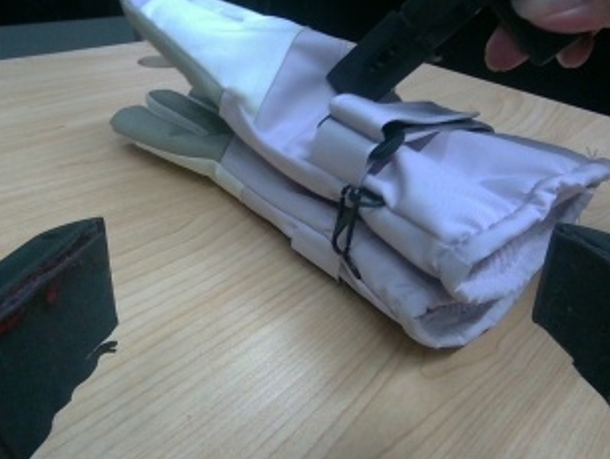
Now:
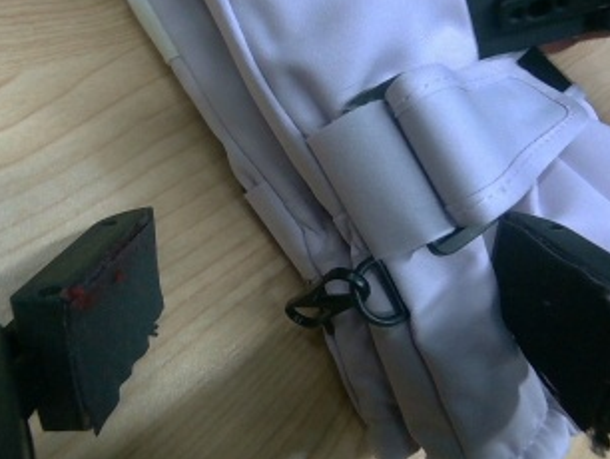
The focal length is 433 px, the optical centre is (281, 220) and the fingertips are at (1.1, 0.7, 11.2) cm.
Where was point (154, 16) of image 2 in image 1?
[230, 175]
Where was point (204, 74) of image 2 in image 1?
[257, 184]
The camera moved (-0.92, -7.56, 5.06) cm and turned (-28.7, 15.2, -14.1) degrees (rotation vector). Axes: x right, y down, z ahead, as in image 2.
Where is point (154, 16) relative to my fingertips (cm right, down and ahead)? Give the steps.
Same point in image 1: (230, 175)
Lens distortion: small
Corrected for the turn = (230, 175) rotated by (28.7, -15.2, 14.1) degrees = (128, -126)
Shift in y = -126 - 16 = -142 px
Pixels from centre = -126 - 220 = -346 px
Depth = (focal length * move down - pixels from centre * move ahead) / shift = (433 * (-7.56) - (-346) * 5.06) / (-142) = (-3273.48 - (-1750.76)) / (-142) = -1522.72 / (-142) = 10.7 cm
Right of the camera = (x - centre x) * depth / focal length = (154 - 281) * 10.7 / 433 = -3.1 cm
Down from the camera = (y - centre y) * depth / focal length = (16 - 220) * 10.7 / 433 = -5.0 cm
From the fingertips = (right, down, depth) - fingertips = (-3.1, -5.0, 10.7) - (1.1, 0.7, 11.2) = (-4.2, -5.7, -0.5) cm
Between the fingers? no
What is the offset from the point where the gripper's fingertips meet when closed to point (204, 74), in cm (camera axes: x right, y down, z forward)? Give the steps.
Same point in image 1: (257, 184)
Lens distortion: small
Corrected for the turn = (257, 184) rotated by (28.7, -15.2, 14.1) degrees = (163, -98)
Shift in y = -98 - 74 = -172 px
Pixels from centre = -98 - 220 = -318 px
Depth = (focal length * move down - pixels from centre * move ahead) / shift = (433 * (-7.56) - (-318) * 5.06) / (-172) = (-3273.48 - (-1609.08)) / (-172) = -1664.4 / (-172) = 9.7 cm
Right of the camera = (x - centre x) * depth / focal length = (204 - 281) * 9.7 / 433 = -1.7 cm
Down from the camera = (y - centre y) * depth / focal length = (74 - 220) * 9.7 / 433 = -3.3 cm
From the fingertips = (right, down, depth) - fingertips = (-1.7, -3.3, 9.7) - (1.1, 0.7, 11.2) = (-2.8, -4.0, -1.5) cm
Between the fingers? no
